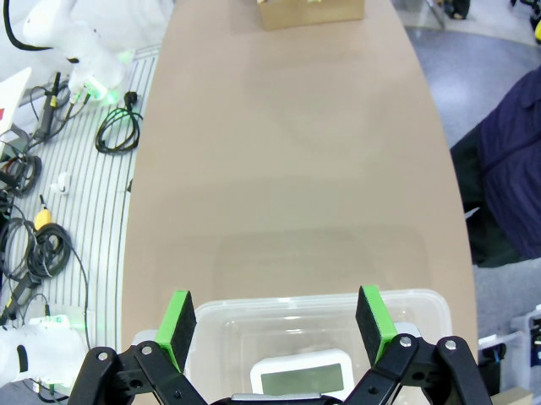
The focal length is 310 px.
* **lens-to-point (159, 299) distance:** 478 millimeters.
* **the bare white clock at (301, 376) camera depth:** 368 millimeters.
* **direct distance point (246, 213)–the bare white clock at (301, 376):** 269 millimeters.
